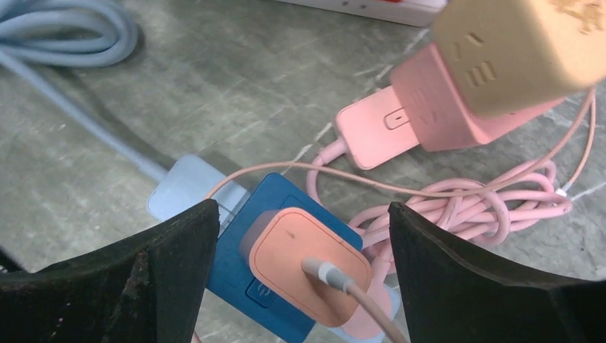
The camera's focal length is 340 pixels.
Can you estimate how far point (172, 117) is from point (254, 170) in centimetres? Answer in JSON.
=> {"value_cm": 6.6}
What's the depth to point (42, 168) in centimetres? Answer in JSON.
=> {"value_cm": 22.4}
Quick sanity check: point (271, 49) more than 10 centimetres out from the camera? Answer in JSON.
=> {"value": true}
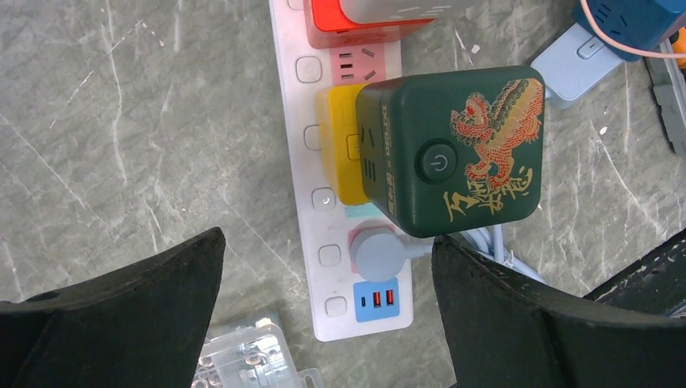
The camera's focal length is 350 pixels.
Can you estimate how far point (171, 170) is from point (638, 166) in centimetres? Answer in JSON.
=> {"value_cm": 40.8}
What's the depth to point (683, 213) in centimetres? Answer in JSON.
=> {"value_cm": 33.7}
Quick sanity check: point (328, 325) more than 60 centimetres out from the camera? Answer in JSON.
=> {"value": false}
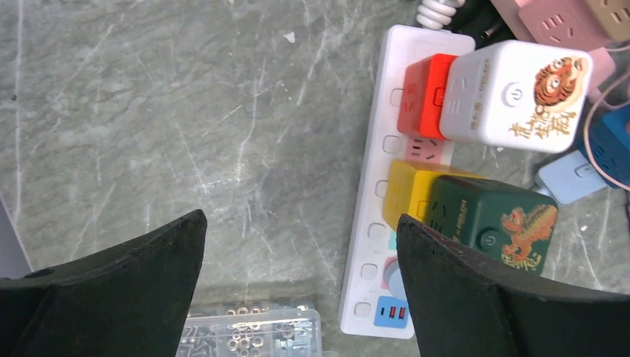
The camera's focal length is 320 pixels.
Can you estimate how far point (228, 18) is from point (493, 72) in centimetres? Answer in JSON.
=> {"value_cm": 25.9}
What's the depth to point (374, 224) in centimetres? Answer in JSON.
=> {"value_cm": 30.6}
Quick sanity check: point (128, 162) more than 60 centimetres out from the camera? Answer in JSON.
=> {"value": false}
